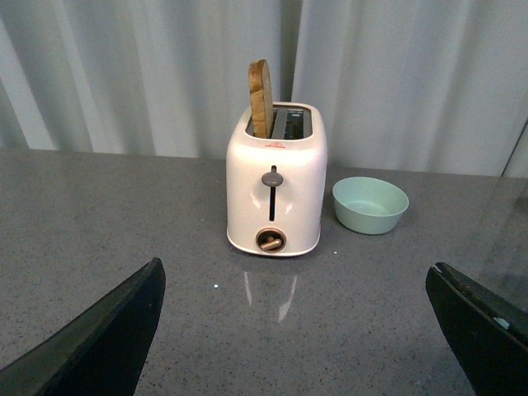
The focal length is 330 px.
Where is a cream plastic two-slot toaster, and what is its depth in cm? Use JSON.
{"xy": [275, 173], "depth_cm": 36.6}
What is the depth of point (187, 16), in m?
0.593
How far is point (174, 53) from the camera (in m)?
0.614
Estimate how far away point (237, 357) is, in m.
0.332
